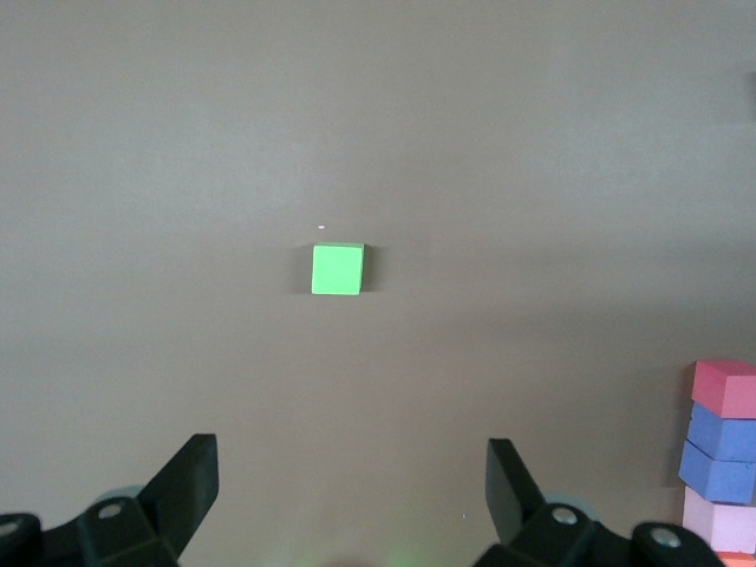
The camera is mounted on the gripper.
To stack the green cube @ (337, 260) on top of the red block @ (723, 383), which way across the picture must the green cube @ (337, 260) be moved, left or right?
right
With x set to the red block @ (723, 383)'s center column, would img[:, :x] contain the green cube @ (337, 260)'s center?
yes
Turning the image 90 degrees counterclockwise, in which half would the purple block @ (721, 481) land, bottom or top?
top
